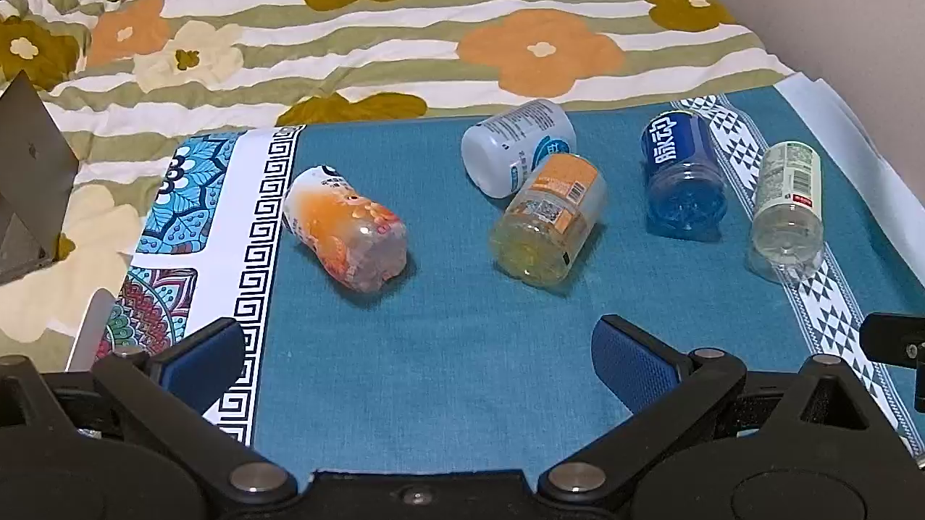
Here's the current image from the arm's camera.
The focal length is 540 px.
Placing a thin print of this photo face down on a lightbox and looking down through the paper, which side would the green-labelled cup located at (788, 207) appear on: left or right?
Left

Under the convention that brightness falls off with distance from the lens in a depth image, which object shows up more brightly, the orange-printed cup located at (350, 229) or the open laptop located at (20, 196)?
The orange-printed cup

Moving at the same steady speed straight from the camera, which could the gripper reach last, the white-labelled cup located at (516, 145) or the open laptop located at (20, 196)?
The open laptop

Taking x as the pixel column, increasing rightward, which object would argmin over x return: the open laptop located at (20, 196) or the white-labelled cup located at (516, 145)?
The open laptop

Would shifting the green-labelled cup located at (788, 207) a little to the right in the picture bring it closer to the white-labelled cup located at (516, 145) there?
No

